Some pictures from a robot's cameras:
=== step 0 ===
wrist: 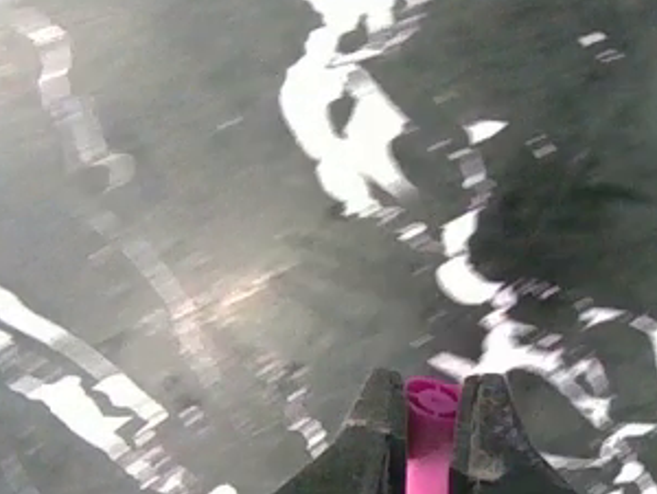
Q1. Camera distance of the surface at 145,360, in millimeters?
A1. 194 millimetres.

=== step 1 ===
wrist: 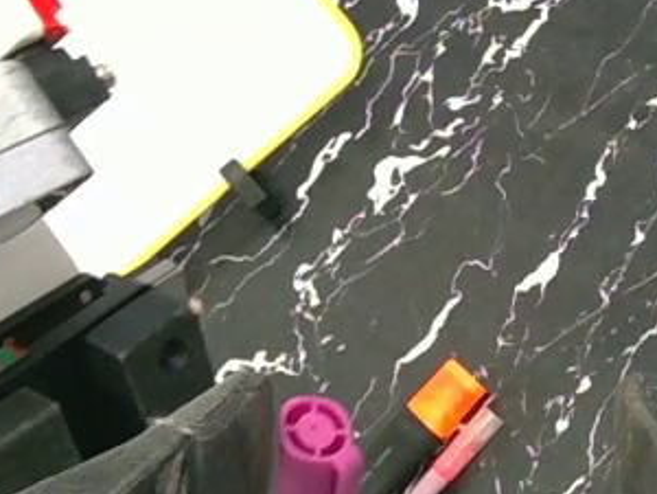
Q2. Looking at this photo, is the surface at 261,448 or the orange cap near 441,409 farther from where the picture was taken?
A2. The orange cap near 441,409.

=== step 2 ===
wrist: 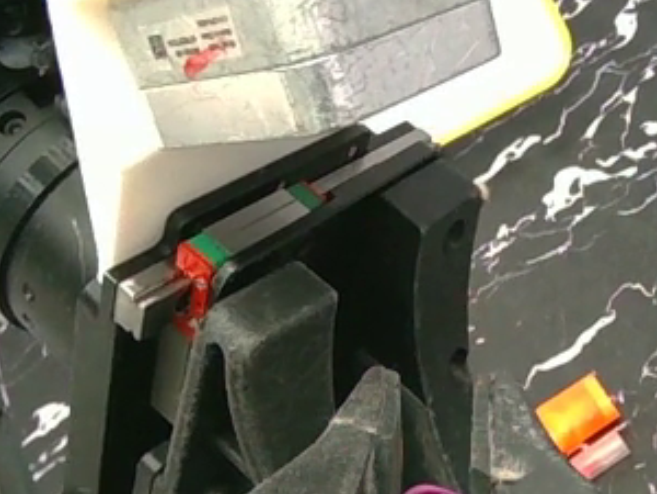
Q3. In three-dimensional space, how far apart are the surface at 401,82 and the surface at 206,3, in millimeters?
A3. 26 millimetres.

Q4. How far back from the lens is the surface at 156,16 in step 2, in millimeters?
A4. 133 millimetres.

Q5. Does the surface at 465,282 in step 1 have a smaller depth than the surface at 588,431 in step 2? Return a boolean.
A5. False

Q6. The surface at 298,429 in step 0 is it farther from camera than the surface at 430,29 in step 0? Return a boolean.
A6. True

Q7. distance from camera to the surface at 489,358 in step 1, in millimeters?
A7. 478 millimetres.

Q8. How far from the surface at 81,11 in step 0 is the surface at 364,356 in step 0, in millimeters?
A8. 75 millimetres.

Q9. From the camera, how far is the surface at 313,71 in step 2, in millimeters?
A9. 120 millimetres.

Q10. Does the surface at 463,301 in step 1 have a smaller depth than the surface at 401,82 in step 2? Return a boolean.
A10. False

